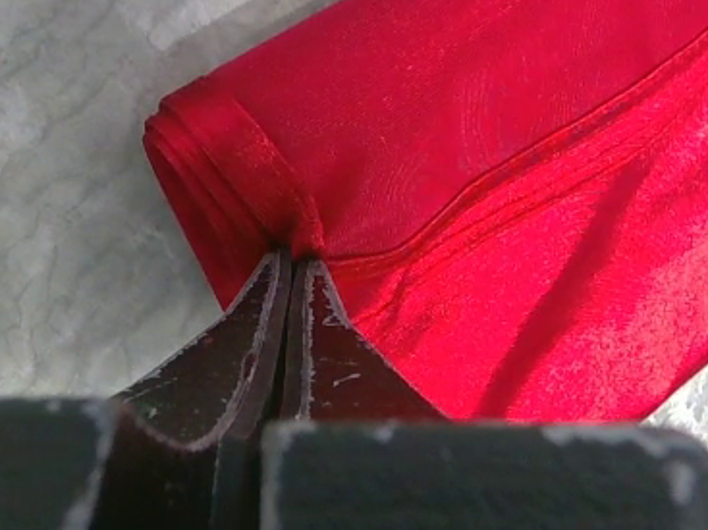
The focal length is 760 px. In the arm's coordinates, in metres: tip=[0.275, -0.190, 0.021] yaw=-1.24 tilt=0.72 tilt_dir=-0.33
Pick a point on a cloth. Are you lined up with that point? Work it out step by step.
Cloth: at (234, 170)
Going straight down, the gripper lands at: (274, 253)
Offset right in the picture ≈ -0.012 m
Offset up in the picture ≈ 0.023 m
Picture right, in the arm's axes = (cos(yaw), sin(yaw)) = (cos(-1.24), sin(-1.24)) = (0.325, -0.946)
Picture up, in the arm's axes = (-sin(yaw), cos(yaw)) = (0.946, 0.325)
Move = offset right × picture right + offset up × picture up = -0.012 × (0.325, -0.946) + 0.023 × (0.946, 0.325) = (0.018, 0.019) m
Goal = tip + move = (0.275, -0.190) + (0.018, 0.019) = (0.293, -0.171) m
Distance to move = √(0.018² + 0.019²) = 0.026 m
Lined up (within 0.02 m)? 0.026 ≥ 0.02, so no
